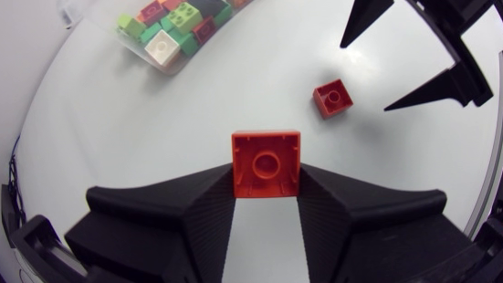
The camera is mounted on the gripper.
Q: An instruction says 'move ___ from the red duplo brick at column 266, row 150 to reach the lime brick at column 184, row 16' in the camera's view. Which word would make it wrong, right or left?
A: Right.
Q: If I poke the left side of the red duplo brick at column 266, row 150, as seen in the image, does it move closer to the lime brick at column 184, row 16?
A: No.
